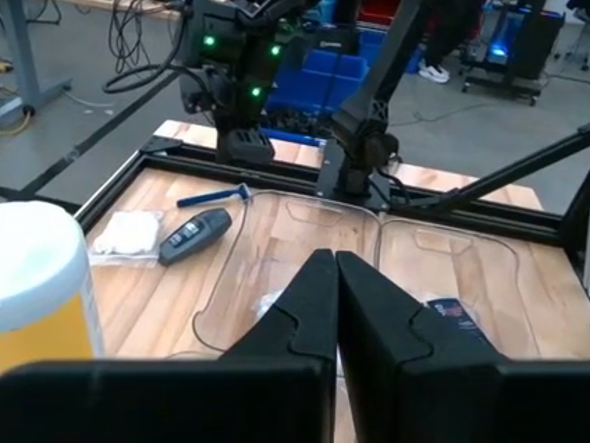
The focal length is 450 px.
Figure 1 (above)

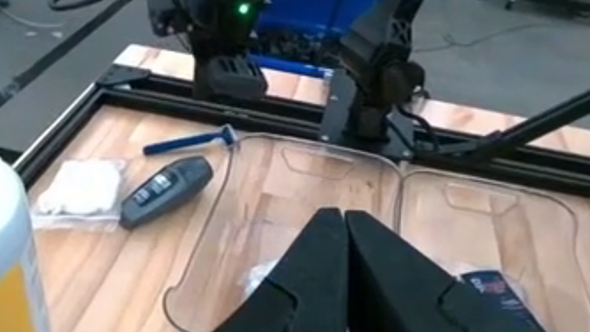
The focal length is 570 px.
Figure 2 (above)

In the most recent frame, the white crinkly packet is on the left.
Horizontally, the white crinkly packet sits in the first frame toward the left.
